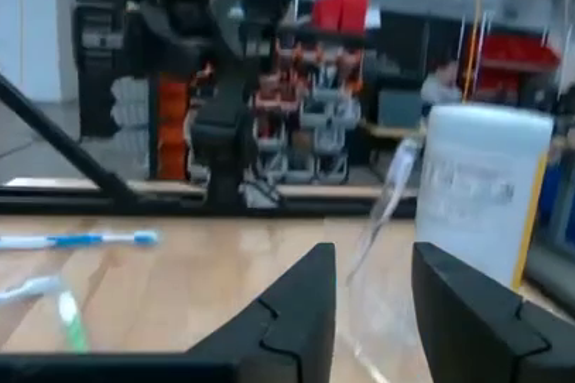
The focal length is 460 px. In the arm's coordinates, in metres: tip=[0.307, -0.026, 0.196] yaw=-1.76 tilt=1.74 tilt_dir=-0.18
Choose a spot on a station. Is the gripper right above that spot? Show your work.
Station: at (479, 194)
Spot straight below the gripper: below the picture
Error right in the picture: about 0.119 m
Error up in the picture: about 0.268 m
Picture right, in the arm's axes = (cos(yaw), sin(yaw)) = (cos(-1.76), sin(-1.76)) = (-0.188, -0.982)
Picture up, in the arm's axes = (-sin(yaw), cos(yaw)) = (0.982, -0.188)
Move = error right * picture right + error up * picture up = 0.119 * (-0.188, -0.982) + 0.268 * (0.982, -0.188) = (0.241, -0.167) m
New position = tip + move = (0.307, -0.026) + (0.241, -0.167) = (0.548, -0.193) m
Distance to move = sqrt(0.241^2 + (-0.167)^2) = 0.293 m
Lined up (within 0.02 m)? 0.293 >= 0.02, so no
